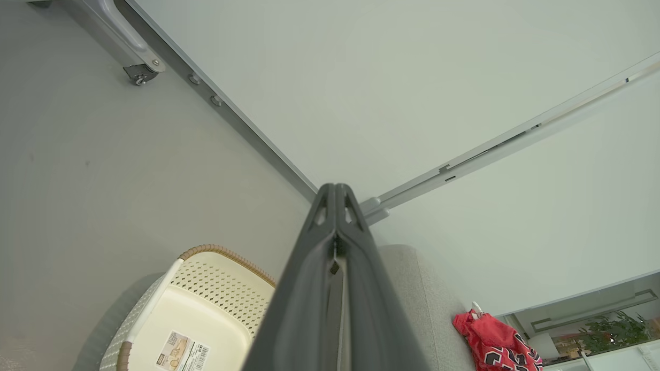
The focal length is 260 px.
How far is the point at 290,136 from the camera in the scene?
2.698 feet

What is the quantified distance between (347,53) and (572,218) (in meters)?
0.982

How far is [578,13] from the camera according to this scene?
1.828 ft

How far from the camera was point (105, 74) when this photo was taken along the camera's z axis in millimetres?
562

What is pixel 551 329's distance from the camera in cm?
439.9

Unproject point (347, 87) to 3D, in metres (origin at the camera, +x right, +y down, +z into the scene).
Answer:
(0.050, -0.268, 0.715)

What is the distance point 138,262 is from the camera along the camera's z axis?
0.465m

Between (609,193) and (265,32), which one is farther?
(609,193)

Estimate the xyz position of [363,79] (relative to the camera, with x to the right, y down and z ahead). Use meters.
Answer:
(0.092, -0.284, 0.699)

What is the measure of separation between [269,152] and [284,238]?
0.316 m

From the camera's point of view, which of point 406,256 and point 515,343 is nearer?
point 515,343

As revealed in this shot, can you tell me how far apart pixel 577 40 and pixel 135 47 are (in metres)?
1.040

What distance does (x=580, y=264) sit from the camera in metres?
1.067

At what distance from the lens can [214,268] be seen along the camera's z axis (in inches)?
18.14

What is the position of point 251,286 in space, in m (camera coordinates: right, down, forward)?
(-0.147, 0.191, 0.496)

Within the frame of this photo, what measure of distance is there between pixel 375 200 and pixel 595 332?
552.4cm

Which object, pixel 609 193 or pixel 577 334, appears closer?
pixel 609 193

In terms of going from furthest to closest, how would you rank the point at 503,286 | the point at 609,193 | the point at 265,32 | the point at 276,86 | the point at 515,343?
1. the point at 503,286
2. the point at 609,193
3. the point at 276,86
4. the point at 265,32
5. the point at 515,343

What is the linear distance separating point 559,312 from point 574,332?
37.1cm

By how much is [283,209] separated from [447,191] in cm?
55.9

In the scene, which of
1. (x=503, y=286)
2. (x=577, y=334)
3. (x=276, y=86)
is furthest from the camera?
(x=577, y=334)

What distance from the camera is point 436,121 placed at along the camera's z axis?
0.754 meters

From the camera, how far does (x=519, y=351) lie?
0.530 metres
